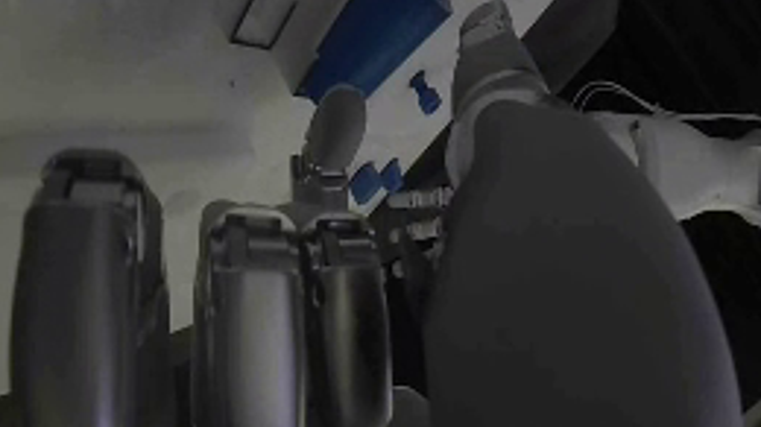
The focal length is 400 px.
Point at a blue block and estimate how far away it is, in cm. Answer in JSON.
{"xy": [381, 24], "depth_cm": 14.0}
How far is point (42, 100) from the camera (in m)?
0.098
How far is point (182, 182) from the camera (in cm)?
15.8
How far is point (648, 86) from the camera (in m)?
1.074
